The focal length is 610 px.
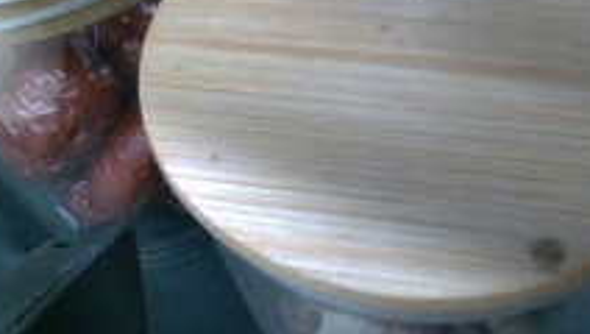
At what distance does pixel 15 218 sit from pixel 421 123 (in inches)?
5.52

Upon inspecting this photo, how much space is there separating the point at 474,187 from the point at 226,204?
25 millimetres

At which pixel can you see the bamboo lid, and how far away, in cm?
(435,96), 6.7 cm

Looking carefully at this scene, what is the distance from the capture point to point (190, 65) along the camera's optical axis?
74 millimetres

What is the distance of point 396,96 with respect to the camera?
68 millimetres

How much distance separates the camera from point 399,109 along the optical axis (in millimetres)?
66

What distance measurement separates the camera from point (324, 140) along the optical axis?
6.5 cm

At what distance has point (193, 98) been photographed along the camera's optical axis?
7.1 centimetres

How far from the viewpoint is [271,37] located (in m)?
0.075

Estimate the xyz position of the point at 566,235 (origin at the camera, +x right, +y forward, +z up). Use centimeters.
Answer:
(2.6, 5.5, -0.6)

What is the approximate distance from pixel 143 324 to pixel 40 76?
52 millimetres

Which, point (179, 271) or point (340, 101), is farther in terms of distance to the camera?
point (179, 271)

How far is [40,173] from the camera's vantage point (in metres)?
0.133

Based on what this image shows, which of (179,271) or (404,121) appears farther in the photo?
(179,271)

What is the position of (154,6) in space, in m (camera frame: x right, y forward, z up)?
(-0.023, 0.109, 0.027)

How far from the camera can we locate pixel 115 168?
0.132 metres

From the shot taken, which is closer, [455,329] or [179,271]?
[455,329]

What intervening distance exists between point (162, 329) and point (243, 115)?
9.4 centimetres
